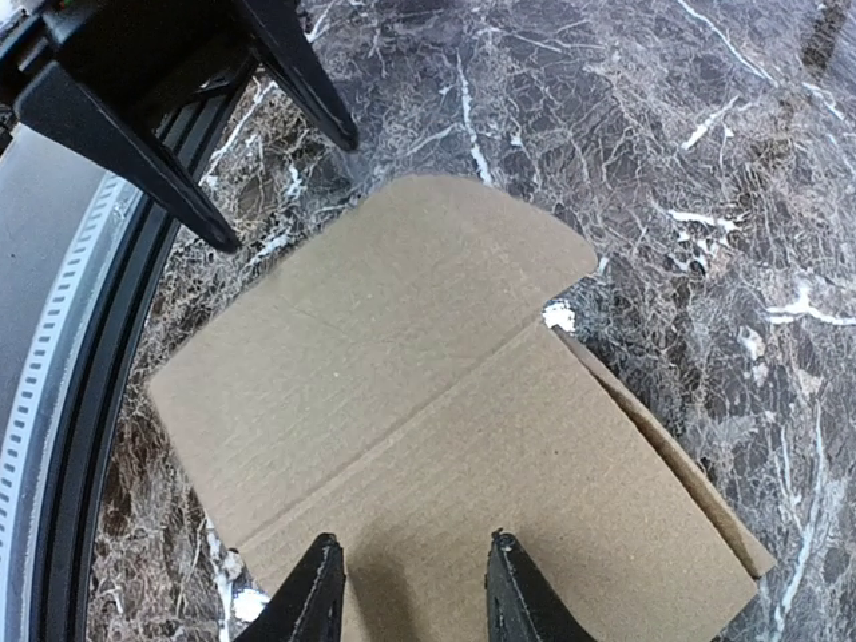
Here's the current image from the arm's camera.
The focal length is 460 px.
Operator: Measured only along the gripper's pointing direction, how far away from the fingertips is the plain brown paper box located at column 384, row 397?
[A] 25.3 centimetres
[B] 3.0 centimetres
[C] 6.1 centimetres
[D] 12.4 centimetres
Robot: [B] 3.0 centimetres
